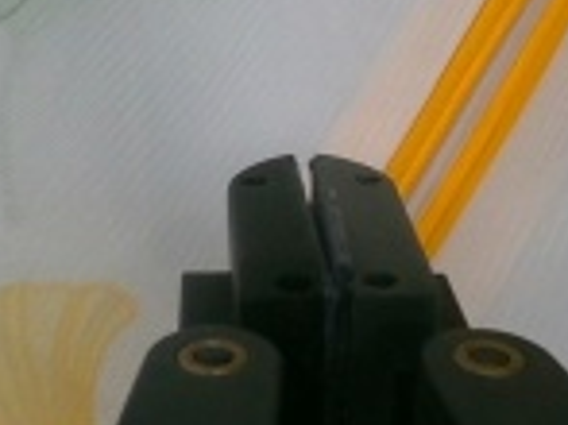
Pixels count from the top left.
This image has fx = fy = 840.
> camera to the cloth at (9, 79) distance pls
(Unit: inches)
4.7 inches.
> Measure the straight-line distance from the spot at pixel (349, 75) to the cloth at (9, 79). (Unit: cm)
4.9 centimetres.
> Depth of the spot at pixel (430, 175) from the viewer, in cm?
11.8 centimetres.
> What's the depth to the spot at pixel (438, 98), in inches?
4.8 inches.
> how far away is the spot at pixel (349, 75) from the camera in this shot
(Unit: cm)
12.3 centimetres.
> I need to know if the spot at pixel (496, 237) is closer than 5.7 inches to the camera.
Yes.
